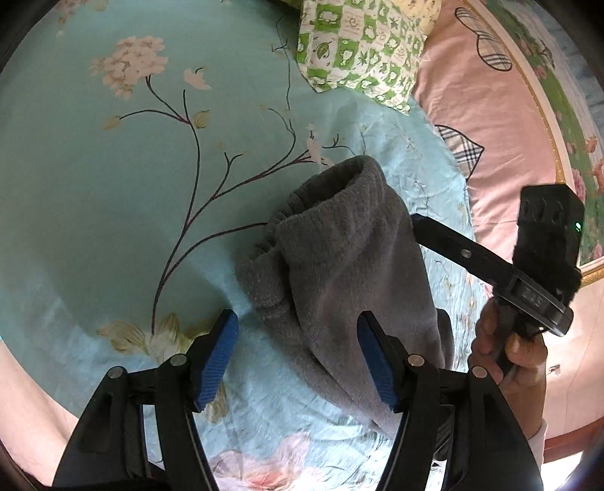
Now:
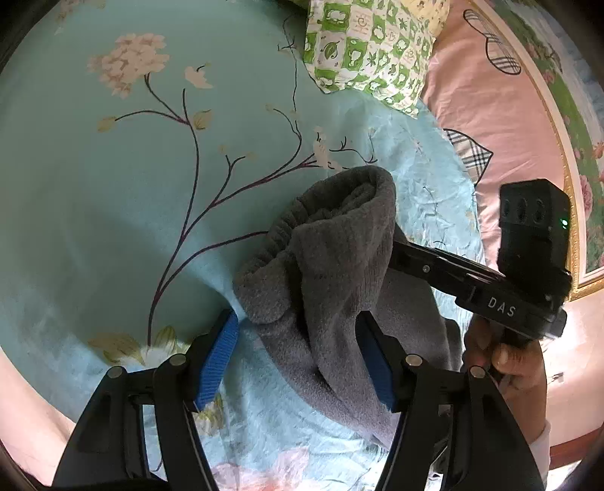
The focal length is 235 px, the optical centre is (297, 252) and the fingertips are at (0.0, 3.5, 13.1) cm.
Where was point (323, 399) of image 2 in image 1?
[322, 381]
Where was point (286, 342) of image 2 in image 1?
[286, 325]
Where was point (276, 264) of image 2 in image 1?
[275, 253]
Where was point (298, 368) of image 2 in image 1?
[298, 349]
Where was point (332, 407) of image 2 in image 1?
[331, 390]
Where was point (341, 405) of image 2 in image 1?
[339, 388]
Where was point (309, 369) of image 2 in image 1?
[308, 351]
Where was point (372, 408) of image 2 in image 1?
[369, 391]
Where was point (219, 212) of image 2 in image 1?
[219, 204]
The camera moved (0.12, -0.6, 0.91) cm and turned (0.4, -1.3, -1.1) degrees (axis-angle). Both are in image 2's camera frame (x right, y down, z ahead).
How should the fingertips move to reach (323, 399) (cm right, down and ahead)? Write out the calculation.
In image 1: (322, 381)
Lens distortion: too large to triangulate
Depth: about 12.0 cm
Right of the camera: about 1.5 cm
Down from the camera: about 8.8 cm
From the fingertips = (right, down, depth) - fingertips = (1.5, 8.8, 12.0) - (0.0, 3.5, 13.1) = (1.5, 5.3, -1.1) cm
Between the fingers? no
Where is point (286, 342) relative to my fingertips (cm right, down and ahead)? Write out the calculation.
In image 1: (286, 325)
Lens distortion: too large to triangulate
Depth: about 11.7 cm
Right of the camera: about -0.6 cm
Down from the camera: about 4.7 cm
From the fingertips = (right, down, depth) - fingertips = (-0.6, 4.7, 11.7) - (0.0, 3.5, 13.1) = (-0.6, 1.2, -1.4) cm
Between the fingers? yes
